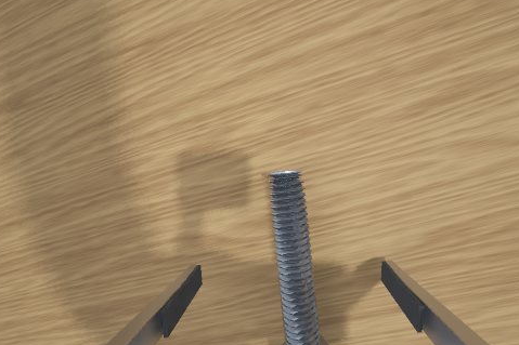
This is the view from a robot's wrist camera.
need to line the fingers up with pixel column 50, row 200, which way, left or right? For pixel column 50, row 200, it's left.
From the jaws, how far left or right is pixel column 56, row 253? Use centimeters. 17.3cm left, more or less.
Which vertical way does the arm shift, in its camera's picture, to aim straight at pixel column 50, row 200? Up, in its own frame.
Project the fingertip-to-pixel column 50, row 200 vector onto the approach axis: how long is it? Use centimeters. Approximately 4.4cm.
